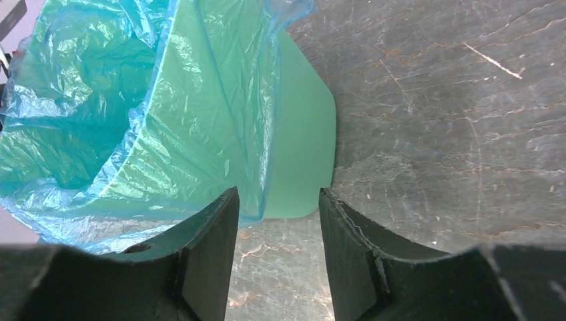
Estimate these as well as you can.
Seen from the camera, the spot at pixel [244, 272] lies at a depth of 39.2 centimeters.
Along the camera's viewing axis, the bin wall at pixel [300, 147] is 29.3 centimeters out.
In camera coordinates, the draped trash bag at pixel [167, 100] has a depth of 13.3 centimeters.
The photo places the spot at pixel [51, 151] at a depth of 24.7 centimeters.
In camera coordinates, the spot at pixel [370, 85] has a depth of 35.9 centimeters.
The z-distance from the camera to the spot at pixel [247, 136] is 17.1 centimeters.
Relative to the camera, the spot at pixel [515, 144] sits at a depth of 26.9 centimeters.
